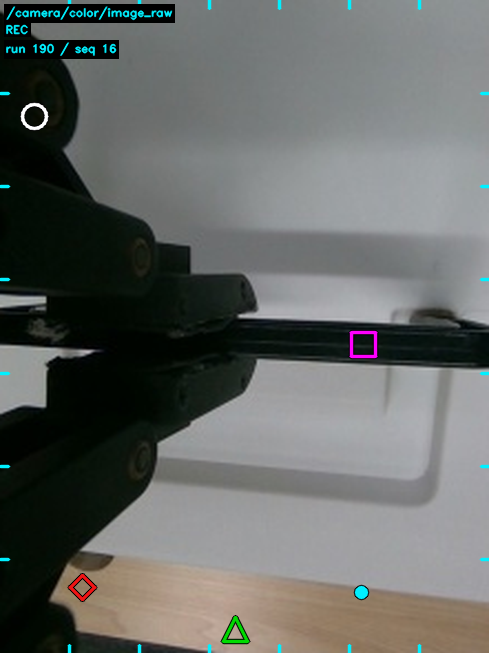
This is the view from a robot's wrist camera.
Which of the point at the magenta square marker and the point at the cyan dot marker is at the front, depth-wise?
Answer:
The point at the magenta square marker.
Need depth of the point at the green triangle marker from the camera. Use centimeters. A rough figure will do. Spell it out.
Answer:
Thirty-six centimetres.
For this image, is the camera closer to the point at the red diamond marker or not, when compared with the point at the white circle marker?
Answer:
No.
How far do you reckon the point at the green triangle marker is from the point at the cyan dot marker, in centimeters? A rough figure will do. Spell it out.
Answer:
Ten centimetres.
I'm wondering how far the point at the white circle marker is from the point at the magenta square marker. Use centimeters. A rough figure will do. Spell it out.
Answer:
Six centimetres.
